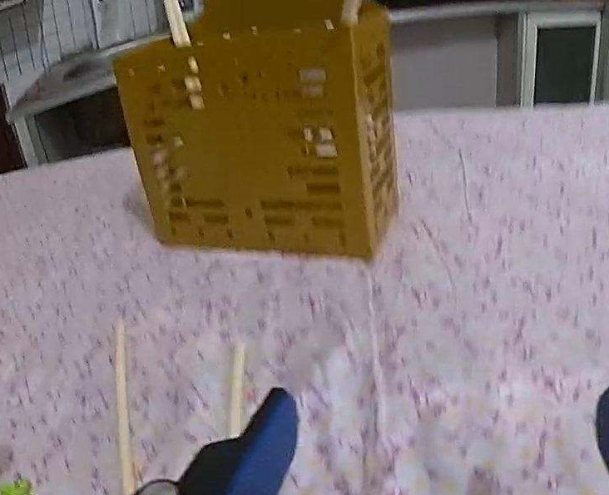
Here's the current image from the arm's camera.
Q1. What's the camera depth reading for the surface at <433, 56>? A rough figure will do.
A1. about 46 inches

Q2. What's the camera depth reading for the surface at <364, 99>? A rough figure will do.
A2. about 10 inches

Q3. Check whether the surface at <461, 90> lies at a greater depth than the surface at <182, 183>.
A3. yes

